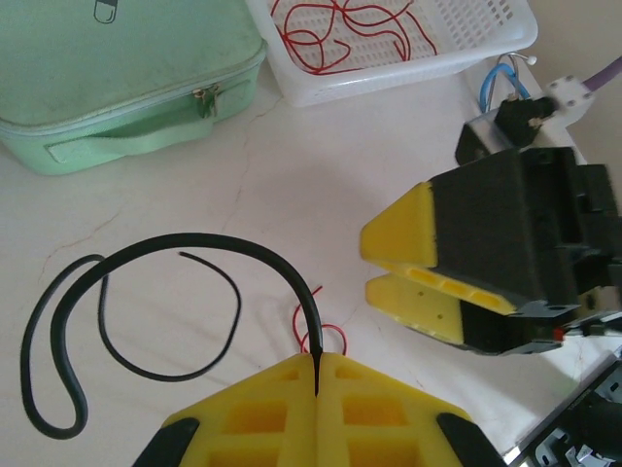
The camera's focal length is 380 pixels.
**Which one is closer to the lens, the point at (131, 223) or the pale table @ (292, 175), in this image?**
point at (131, 223)

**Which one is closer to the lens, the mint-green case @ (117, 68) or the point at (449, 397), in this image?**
mint-green case @ (117, 68)

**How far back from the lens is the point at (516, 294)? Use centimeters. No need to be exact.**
12

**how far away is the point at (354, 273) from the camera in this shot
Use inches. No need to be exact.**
17

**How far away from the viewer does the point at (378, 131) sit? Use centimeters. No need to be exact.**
49

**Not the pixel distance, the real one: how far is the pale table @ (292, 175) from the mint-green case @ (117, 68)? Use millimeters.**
198

